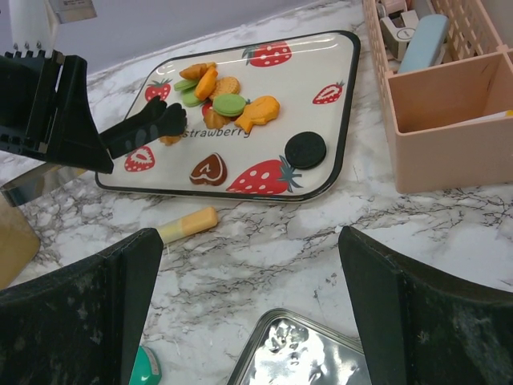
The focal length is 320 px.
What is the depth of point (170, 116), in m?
0.404
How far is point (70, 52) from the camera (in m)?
0.647
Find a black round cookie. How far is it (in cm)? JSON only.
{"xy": [305, 148], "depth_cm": 34.5}
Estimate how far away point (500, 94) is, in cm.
24.2
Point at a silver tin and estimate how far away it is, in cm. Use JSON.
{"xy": [289, 349], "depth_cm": 26.2}
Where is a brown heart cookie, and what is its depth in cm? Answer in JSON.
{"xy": [211, 172], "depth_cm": 38.0}
